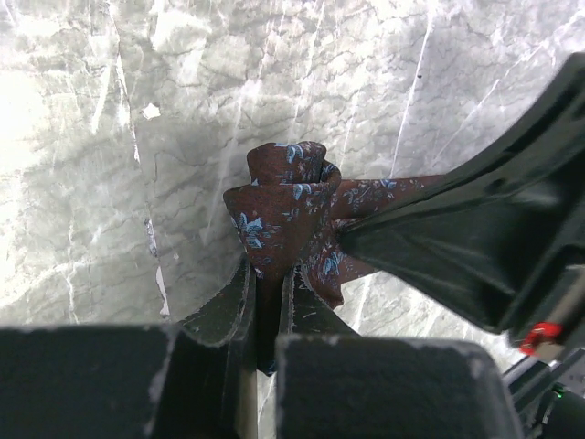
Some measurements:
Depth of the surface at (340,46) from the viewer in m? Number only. 0.184
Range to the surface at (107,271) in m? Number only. 0.143
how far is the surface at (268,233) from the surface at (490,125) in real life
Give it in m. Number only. 0.226
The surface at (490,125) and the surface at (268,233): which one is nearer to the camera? surface at (268,233)
